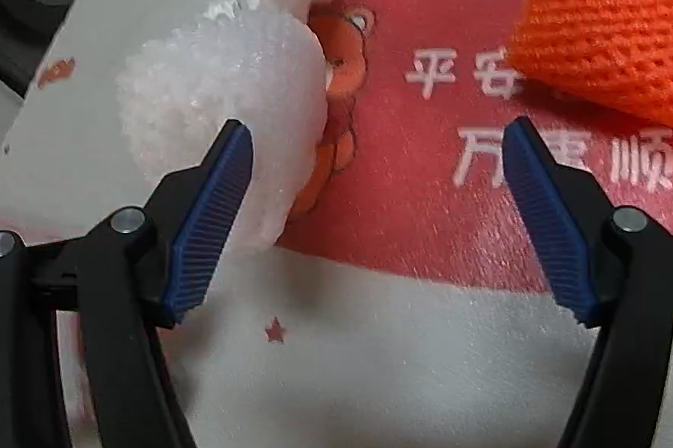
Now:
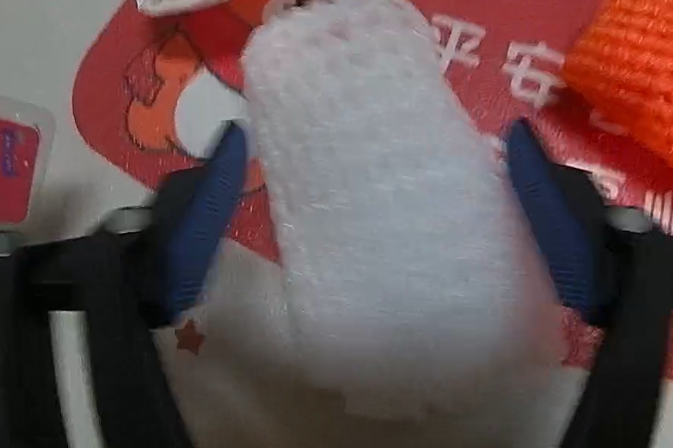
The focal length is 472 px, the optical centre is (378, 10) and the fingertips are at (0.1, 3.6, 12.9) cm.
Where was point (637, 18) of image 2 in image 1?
[551, 4]
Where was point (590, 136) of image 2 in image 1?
[556, 109]
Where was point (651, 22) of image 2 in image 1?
[563, 3]
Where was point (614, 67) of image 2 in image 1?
[539, 48]
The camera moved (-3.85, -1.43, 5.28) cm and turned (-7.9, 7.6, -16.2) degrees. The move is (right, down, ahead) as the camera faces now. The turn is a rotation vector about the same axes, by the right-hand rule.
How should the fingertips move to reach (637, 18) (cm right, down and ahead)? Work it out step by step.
In image 1: (551, 4)
Lens distortion: too large to triangulate
Depth ≈ 14.1 cm
Right of the camera ≈ 8.7 cm
Down from the camera ≈ 0.3 cm
From the fingertips = (right, down, depth) − fingertips = (8.7, 0.3, 14.1) − (0.1, 3.6, 12.9) = (8.6, -3.3, 1.2) cm
Between the fingers? no
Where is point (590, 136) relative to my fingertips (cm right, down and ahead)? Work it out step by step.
In image 1: (556, 109)
Lens distortion: too large to triangulate
Depth ≈ 16.0 cm
Right of the camera ≈ 8.0 cm
Down from the camera ≈ 4.7 cm
From the fingertips = (right, down, depth) − fingertips = (8.0, 4.7, 16.0) − (0.1, 3.6, 12.9) = (7.9, 1.1, 3.1) cm
Between the fingers? no
